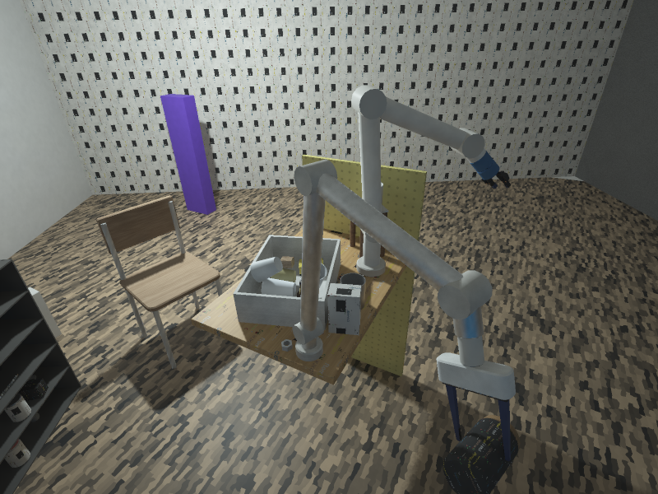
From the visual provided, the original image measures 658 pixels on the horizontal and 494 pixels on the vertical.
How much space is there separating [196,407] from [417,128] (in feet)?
5.667

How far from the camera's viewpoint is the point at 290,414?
185.8cm

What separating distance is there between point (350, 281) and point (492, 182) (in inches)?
27.53

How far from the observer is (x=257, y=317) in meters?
1.216

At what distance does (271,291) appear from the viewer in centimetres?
129.9

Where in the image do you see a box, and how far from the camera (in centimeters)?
(344, 309), 112.6 centimeters

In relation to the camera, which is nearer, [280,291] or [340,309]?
[340,309]

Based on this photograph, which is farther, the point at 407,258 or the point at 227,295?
the point at 227,295

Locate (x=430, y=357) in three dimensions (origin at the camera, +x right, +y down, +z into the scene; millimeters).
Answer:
(603, 657, 2161)

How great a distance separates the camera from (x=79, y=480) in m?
1.602

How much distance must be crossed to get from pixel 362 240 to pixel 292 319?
0.484m

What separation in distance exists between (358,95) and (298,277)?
708mm

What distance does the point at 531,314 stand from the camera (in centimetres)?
247.1

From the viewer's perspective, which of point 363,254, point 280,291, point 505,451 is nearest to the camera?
point 505,451

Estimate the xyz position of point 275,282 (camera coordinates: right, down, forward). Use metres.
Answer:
(-0.194, 0.129, 1.307)

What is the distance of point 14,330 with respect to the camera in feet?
5.571

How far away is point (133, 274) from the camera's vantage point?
2.163 metres

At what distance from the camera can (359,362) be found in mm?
2140

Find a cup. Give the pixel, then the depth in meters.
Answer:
(278, 287), 1.298 meters

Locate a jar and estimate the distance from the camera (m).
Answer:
(479,458), 0.615 m
